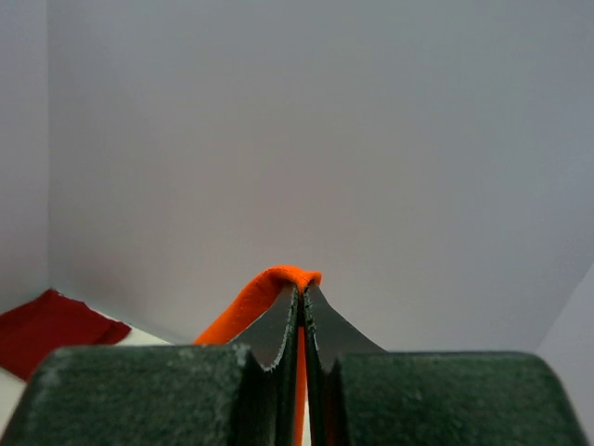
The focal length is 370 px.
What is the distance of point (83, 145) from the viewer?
0.851 meters

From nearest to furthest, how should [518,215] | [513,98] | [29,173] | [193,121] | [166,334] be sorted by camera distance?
1. [513,98]
2. [518,215]
3. [193,121]
4. [29,173]
5. [166,334]

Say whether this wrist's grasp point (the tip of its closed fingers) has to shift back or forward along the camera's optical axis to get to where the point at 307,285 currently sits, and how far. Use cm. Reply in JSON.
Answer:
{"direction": "back", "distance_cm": 1.9}

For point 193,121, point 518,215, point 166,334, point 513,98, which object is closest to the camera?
point 513,98

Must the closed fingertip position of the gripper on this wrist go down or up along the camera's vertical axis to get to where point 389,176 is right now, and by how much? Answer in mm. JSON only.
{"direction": "up", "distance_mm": 121}

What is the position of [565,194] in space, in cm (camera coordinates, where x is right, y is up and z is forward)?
(47.0, 6.1, 64.9)

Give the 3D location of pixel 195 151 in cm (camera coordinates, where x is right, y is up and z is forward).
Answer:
(-23.7, 16.7, 79.1)

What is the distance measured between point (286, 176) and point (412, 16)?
0.366 meters

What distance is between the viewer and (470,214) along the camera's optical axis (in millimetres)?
700

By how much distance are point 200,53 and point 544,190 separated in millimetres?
703

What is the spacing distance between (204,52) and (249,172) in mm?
250

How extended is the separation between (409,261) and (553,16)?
478 millimetres

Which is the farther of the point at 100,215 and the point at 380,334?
the point at 100,215

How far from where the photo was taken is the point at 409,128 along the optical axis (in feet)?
2.214

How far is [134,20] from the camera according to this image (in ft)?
2.391

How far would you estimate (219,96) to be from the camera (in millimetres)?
739

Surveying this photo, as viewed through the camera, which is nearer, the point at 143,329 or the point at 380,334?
the point at 380,334

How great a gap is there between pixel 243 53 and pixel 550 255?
27.77 inches

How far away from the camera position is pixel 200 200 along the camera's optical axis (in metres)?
0.826

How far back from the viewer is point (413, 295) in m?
0.782

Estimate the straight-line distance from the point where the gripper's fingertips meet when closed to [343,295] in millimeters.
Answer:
690

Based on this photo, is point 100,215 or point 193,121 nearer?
point 193,121

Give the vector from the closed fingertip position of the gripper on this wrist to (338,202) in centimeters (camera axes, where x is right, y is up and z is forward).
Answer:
(7.1, 7.3, 60.4)

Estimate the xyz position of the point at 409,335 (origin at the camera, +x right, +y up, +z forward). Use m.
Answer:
(0.236, -0.239, 0.815)

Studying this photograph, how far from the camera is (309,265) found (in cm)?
81.6

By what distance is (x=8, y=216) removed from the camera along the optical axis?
2.751ft

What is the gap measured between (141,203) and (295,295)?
2.760ft
